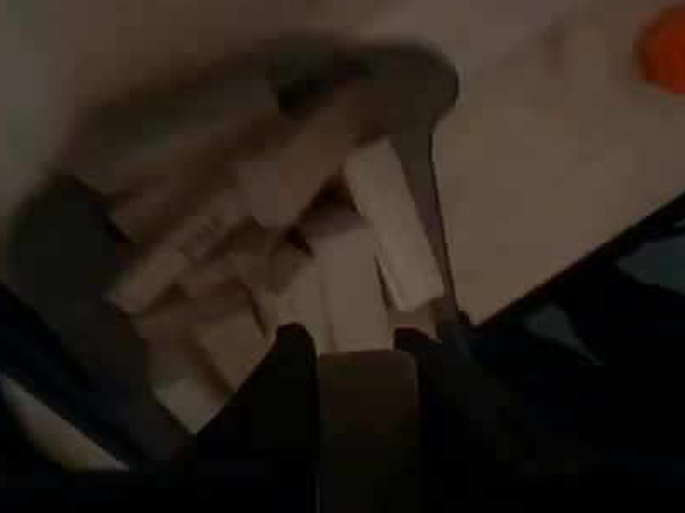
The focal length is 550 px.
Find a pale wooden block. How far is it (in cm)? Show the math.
Location: (376, 180)
Edges: (374, 234), (417, 217)
Size in the image = √((417 - 374)² + (234 - 217)²) = 46 px
True size ≈ 1.9 cm
Depth = focal length × true size / size in the image = 550 × 1.9 / 46 = 22.7 cm
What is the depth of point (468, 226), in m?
0.304
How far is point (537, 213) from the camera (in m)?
0.314
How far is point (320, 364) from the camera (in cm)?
8.4
